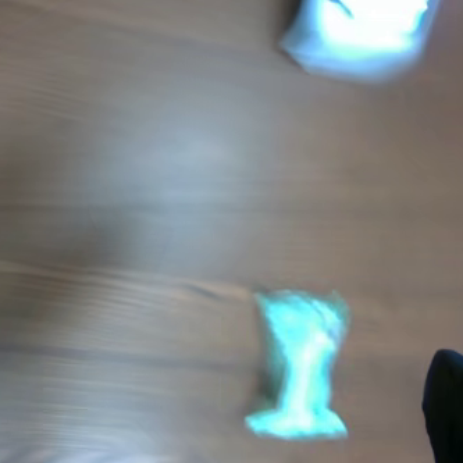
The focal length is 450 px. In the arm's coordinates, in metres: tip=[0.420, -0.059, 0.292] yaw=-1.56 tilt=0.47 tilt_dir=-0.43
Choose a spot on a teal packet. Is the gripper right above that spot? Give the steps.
Teal packet: pixel (305, 317)
Where the gripper would land: (103, 243)
Gap right in the image ≈ 0.189 m
Gap up in the image ≈ -0.072 m
Image right, in the arm's axes = (cos(yaw), sin(yaw)) = (cos(-1.56), sin(-1.56)) = (0.011, -1.000)
Image up, in the arm's axes = (-sin(yaw), cos(yaw)) = (1.000, 0.011)
Move = gap right × image right + gap up × image up = 0.189 × (0.011, -1.000) + (-0.072) × (1.000, 0.011) = (-0.070, -0.190) m
New position = tip + move = (0.420, -0.059) + (-0.070, -0.190) = (0.350, -0.249) m
Distance to move = √((-0.070)² + (-0.190)²) = 0.202 m
Lined up (within 0.02 m)? 0.202 ≥ 0.02, so no
